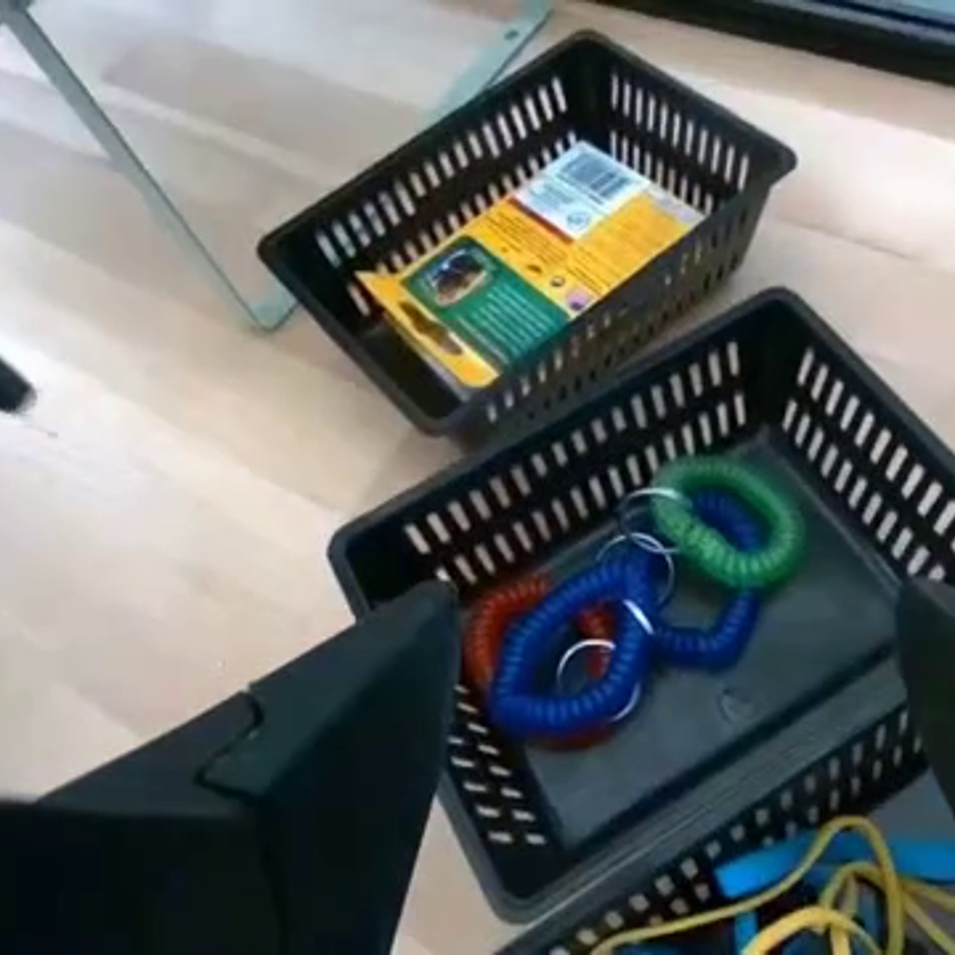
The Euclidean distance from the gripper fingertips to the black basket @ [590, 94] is 11.5 inches.
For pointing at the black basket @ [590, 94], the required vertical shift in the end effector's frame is up.
